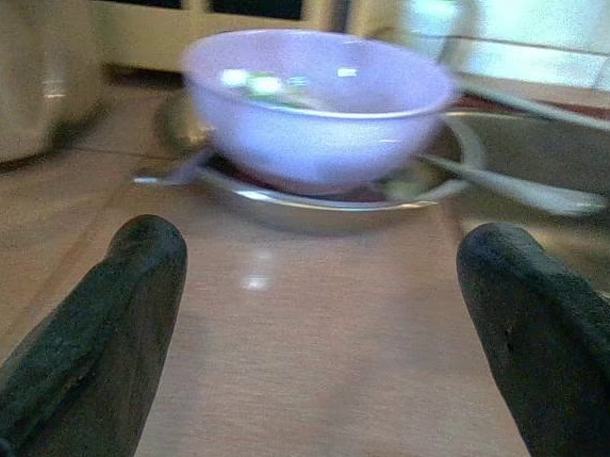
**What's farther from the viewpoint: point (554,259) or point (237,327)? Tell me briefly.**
Point (237,327).

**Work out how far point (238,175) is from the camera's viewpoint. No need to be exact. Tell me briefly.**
Around 230 mm.

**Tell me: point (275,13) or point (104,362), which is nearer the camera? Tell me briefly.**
Point (104,362), by the look of it.

